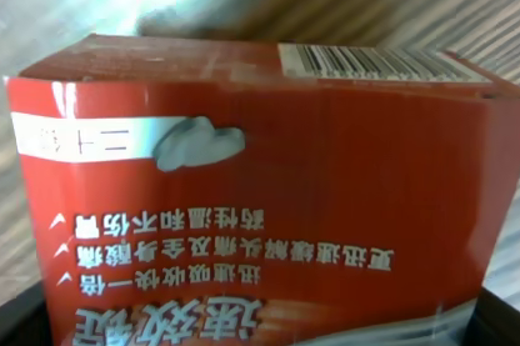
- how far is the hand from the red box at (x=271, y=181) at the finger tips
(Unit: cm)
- About 4.9 centimetres
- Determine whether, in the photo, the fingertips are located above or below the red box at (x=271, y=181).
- Below
